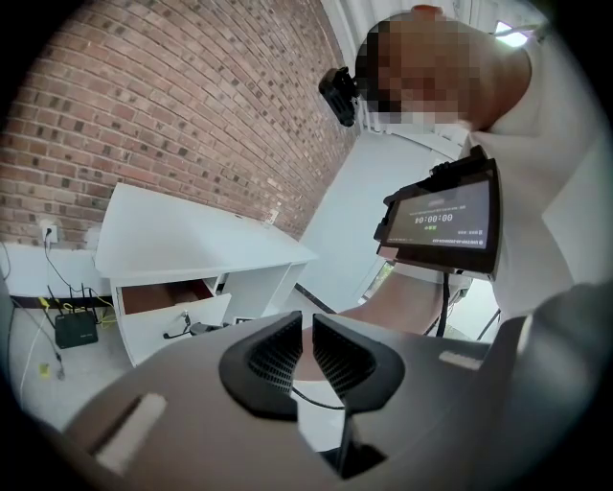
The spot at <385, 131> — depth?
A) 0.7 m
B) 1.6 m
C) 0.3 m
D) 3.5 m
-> B) 1.6 m
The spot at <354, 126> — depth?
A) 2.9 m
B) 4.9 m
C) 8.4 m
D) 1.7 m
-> D) 1.7 m
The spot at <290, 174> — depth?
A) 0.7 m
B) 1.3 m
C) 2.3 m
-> B) 1.3 m
